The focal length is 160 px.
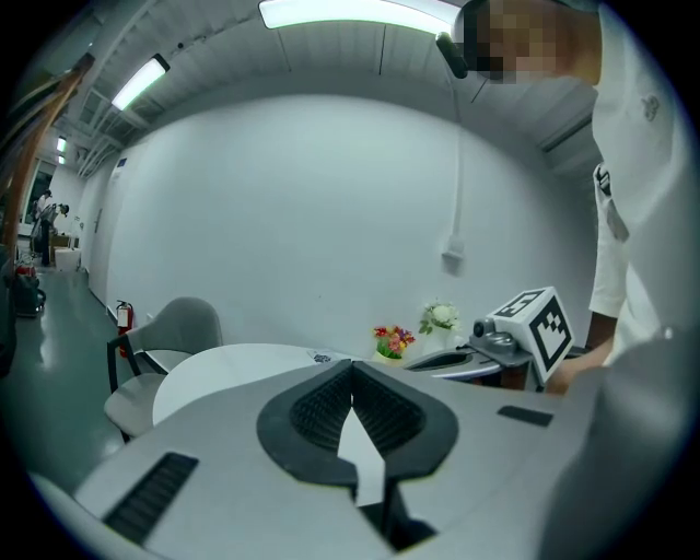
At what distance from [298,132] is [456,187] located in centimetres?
89.7

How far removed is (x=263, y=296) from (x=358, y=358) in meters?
0.505

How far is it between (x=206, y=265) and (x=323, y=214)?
669 millimetres

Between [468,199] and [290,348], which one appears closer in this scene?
[290,348]

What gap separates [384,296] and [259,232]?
641 millimetres

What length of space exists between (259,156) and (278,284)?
71.0 cm

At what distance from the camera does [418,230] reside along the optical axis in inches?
27.47

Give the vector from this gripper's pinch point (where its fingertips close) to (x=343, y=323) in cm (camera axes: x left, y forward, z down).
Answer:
(3.1, 58.5, 13.9)

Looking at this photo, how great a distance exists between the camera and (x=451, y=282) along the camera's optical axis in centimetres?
69.4

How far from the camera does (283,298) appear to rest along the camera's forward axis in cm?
69.8

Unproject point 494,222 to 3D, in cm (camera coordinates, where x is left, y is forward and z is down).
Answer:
(-78.7, 69.7, -30.3)

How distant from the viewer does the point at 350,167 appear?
27.62 inches

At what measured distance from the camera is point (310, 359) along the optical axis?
57.8 cm

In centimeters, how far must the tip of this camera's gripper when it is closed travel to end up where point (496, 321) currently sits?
15.9

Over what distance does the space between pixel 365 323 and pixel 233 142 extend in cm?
130.1

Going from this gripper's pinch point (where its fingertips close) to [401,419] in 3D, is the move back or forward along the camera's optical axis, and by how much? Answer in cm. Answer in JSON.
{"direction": "back", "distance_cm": 4.9}

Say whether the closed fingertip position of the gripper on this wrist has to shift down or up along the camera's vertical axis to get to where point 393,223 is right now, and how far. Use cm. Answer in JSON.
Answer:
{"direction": "up", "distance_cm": 29.7}

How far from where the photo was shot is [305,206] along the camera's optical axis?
70.1cm

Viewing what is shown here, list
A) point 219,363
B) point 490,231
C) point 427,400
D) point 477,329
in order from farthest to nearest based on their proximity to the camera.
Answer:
point 490,231, point 219,363, point 477,329, point 427,400

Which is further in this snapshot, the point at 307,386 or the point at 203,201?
the point at 203,201

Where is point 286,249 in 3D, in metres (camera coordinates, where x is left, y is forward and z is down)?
(0.280, 0.700, -0.127)

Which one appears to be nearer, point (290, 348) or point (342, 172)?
point (290, 348)

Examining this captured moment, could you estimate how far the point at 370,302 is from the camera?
695 millimetres

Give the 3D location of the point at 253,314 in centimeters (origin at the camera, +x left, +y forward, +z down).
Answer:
(44.7, 69.8, 16.8)

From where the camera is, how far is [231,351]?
453mm

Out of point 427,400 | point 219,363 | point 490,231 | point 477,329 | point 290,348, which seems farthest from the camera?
point 490,231

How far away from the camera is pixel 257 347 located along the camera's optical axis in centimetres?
54.3
